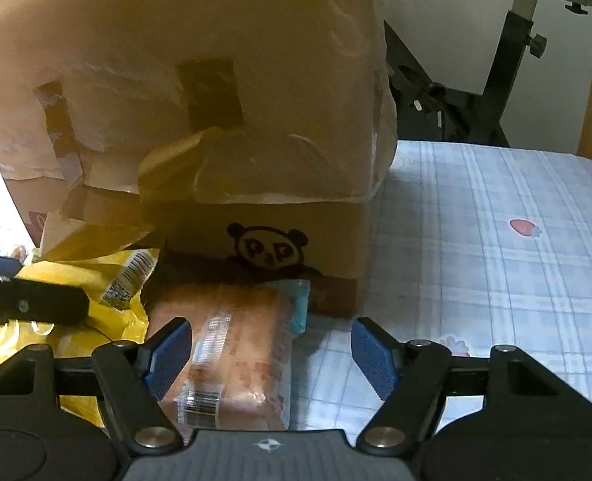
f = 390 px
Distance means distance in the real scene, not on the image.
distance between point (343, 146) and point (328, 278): 3 in
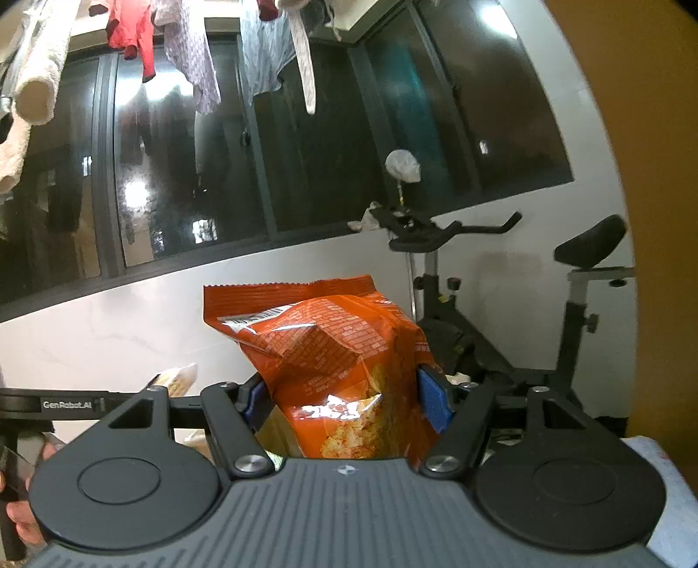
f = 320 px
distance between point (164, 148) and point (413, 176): 47 in
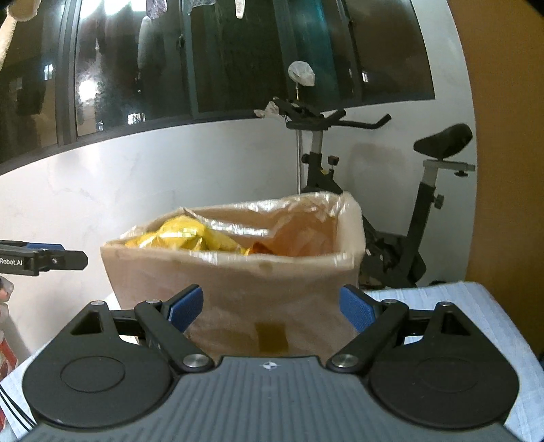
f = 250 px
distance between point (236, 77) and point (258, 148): 20 in
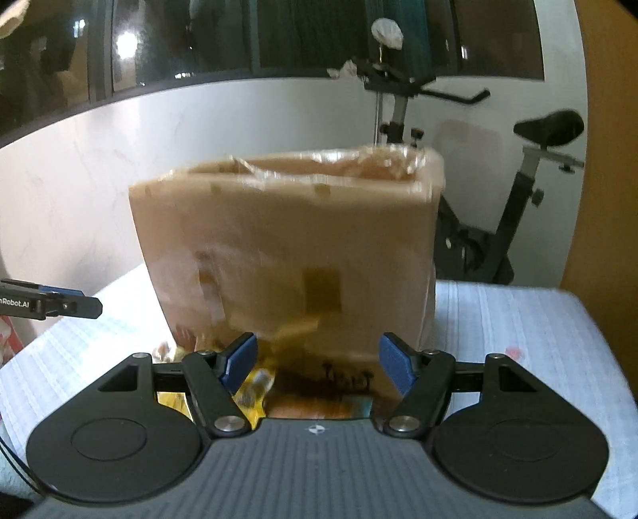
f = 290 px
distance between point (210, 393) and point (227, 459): 1 in
